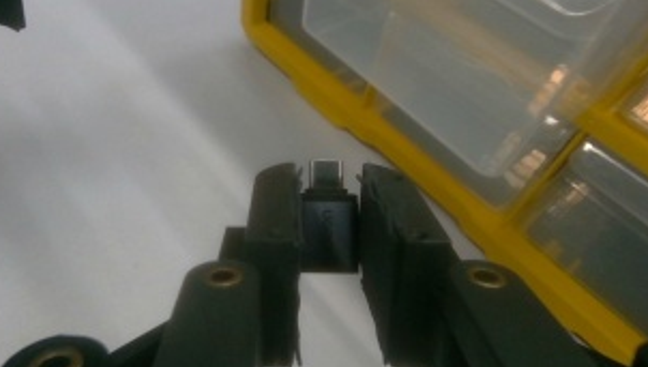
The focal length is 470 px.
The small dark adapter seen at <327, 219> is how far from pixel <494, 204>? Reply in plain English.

About 9 inches, straight-line.

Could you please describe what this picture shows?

A dark gripper holds a small dark adapter with a metal connector above a pale surface, beside a yellow-framed case with clear panels.

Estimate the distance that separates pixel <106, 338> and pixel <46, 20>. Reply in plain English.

It comes to 11 inches.

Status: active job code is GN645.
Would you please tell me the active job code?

The active job code is GN645.

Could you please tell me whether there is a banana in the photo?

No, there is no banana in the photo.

